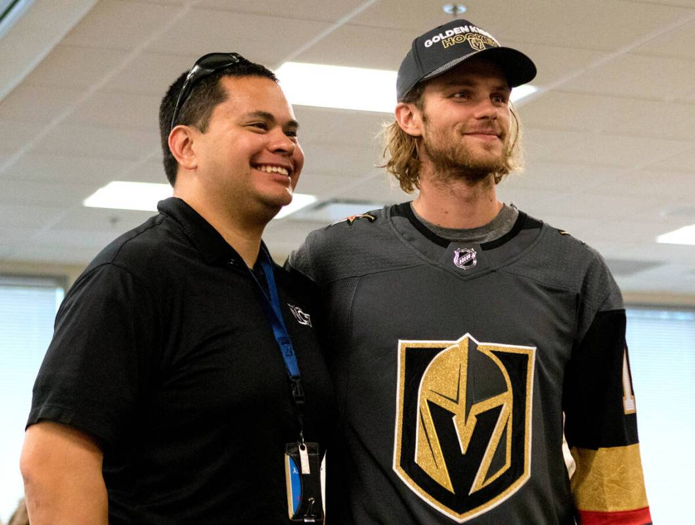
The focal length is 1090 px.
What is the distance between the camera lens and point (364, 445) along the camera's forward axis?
2.05 m

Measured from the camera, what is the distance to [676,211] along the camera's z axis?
8320mm

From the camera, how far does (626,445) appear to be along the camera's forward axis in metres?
2.09

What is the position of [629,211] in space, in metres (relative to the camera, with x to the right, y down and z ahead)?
(2.17, -0.39, 8.37)

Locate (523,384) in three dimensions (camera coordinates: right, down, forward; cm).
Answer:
(33, 23, 205)

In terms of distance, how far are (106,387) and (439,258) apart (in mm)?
753

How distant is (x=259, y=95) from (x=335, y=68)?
10.9 feet

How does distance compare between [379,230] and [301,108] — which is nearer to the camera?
[379,230]

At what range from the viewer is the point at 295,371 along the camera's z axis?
189cm

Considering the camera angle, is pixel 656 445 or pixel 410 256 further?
pixel 656 445

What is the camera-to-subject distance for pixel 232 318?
6.08ft

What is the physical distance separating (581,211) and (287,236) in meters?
2.57

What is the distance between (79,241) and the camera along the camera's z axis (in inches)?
378

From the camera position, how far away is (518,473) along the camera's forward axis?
2031 mm

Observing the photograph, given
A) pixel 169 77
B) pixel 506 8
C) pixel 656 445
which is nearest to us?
pixel 506 8

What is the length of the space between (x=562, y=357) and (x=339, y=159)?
4932mm

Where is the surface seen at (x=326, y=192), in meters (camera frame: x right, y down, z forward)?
(-0.15, -0.50, 7.79)

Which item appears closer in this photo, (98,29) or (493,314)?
(493,314)

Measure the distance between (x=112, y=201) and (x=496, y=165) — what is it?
20.8ft

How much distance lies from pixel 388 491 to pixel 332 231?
1.89 ft

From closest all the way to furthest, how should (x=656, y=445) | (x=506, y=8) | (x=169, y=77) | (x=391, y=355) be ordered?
(x=391, y=355)
(x=506, y=8)
(x=169, y=77)
(x=656, y=445)

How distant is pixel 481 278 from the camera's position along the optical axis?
2.11 m

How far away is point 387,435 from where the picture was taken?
2035 millimetres
